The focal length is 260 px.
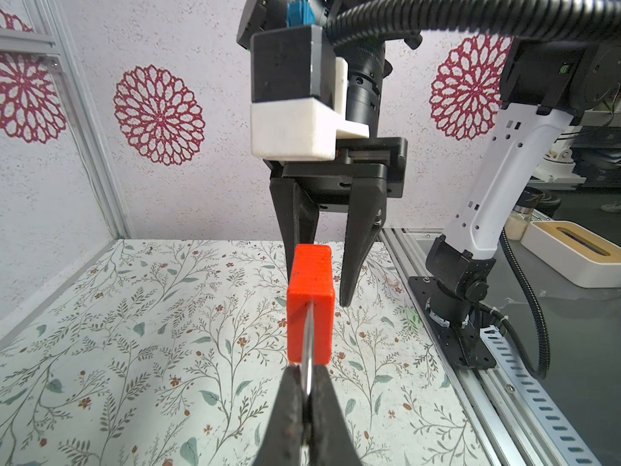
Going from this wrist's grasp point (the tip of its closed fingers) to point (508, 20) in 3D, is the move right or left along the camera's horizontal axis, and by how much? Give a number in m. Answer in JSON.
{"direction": "right", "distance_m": 0.067}

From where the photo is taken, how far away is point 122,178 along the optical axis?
67.2 cm

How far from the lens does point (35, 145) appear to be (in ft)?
1.664

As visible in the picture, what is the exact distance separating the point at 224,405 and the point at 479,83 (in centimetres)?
78.3

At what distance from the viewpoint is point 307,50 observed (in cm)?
9.4

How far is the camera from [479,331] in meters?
0.472

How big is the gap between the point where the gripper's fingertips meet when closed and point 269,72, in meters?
0.109

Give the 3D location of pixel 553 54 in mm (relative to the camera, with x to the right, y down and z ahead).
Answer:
(272, -186, 296)

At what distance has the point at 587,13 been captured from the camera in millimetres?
82

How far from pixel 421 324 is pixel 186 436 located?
1.300ft

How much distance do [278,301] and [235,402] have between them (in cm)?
18.6

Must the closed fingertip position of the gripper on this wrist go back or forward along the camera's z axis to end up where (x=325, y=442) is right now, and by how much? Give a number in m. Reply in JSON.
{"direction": "back", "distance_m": 0.033}

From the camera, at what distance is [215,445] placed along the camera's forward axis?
316 mm

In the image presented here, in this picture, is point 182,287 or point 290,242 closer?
point 290,242

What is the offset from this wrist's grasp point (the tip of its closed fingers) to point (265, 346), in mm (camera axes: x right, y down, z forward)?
(-72, 125, 336)

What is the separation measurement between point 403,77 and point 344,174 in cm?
55.3

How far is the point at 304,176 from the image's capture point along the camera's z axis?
175 millimetres

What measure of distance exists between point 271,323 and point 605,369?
53.4cm

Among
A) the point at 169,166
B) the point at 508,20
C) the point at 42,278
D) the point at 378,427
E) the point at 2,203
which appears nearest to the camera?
the point at 508,20

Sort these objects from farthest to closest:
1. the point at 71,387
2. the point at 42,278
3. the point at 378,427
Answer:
the point at 42,278, the point at 71,387, the point at 378,427

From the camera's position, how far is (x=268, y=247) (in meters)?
0.669

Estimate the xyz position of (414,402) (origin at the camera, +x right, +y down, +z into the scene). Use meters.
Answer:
(0.144, 0.221, 0.367)

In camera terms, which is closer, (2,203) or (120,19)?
(2,203)

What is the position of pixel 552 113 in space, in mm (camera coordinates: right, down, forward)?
(279, -128, 305)

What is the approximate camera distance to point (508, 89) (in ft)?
1.101

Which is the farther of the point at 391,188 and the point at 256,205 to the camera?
the point at 256,205

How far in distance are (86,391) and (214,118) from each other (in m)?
0.540
